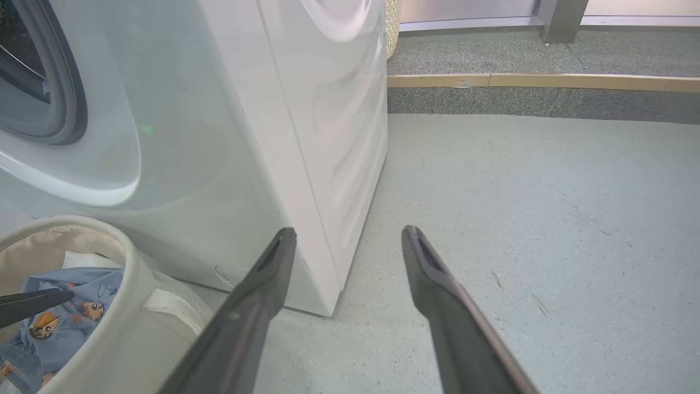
1. whats closer to the camera the washing machine @ <218, 136> or point <158, 150>
It looks like the washing machine @ <218, 136> is nearer.
2. depth check: point <213, 207> vs point <495, 138>, which is farther
Point <495, 138>, it's more distant.
3. How far away from the viewer does point <524, 132> sit?
It's roughly 634mm from the lens.
4. What's the as-the-crow-flies distance from point <495, 138> to the washing machine @ <218, 136>?
About 639mm.
5. how far point <605, 18> from point <267, 206>
About 1054mm apart.
6. Which is farther out, point <267, 206> or point <605, 18>?
I'd go with point <605, 18>.
7. Estimate the true distance between point <213, 207> and point <154, 227>.
Around 127mm, point to point.
8. Please tell me the depth of point <154, 227> as seen from the camera.
It's about 301mm away.
